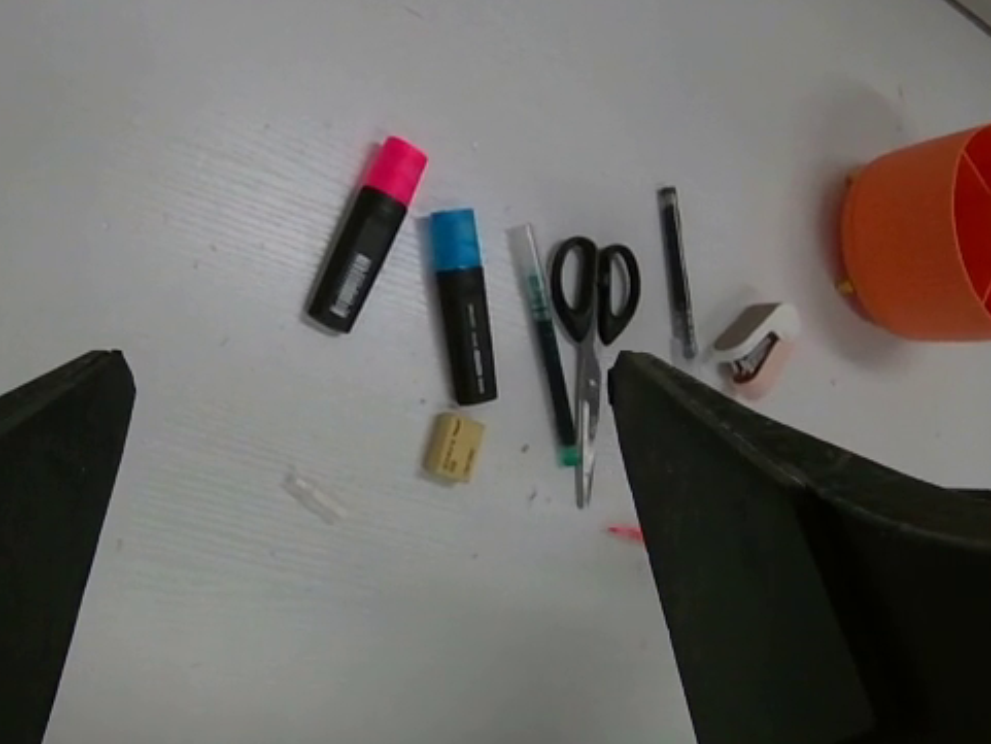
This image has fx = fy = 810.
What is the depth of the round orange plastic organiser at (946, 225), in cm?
54.9
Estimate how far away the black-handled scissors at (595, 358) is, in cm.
47.7
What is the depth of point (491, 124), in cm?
46.6
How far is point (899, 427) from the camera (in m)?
0.611
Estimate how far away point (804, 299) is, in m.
0.577
